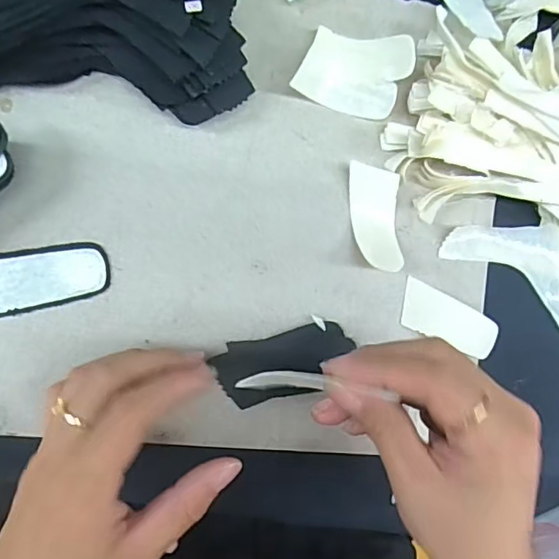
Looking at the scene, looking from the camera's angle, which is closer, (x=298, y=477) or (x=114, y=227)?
(x=114, y=227)

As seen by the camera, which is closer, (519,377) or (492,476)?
(492,476)

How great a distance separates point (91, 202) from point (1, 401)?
0.12 metres

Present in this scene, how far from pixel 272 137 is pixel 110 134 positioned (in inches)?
3.53

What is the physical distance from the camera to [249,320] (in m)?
0.31

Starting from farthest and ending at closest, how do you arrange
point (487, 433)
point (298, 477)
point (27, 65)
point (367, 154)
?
1. point (298, 477)
2. point (367, 154)
3. point (27, 65)
4. point (487, 433)

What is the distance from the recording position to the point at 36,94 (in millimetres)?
288

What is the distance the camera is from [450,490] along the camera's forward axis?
212mm

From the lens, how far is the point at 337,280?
313 millimetres

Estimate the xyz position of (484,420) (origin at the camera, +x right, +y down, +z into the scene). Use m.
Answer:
(0.076, 0.052, 0.199)

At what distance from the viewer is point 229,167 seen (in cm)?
30.4

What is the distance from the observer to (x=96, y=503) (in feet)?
0.69

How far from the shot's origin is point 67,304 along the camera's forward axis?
0.952 ft

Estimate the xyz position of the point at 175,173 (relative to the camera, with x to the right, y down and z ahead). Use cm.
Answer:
(-5.8, -5.9, 29.8)

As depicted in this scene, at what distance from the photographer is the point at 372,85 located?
1.008 ft

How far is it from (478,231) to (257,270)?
13.2 cm

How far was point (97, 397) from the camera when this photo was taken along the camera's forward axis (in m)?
0.23

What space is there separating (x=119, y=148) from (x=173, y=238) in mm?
57

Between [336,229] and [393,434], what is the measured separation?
0.13 m

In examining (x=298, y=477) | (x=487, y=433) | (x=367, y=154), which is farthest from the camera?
(x=298, y=477)

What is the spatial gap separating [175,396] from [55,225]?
123mm

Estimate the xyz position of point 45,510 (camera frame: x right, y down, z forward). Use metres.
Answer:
(-0.092, 0.091, 0.212)

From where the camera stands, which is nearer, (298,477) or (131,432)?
(131,432)
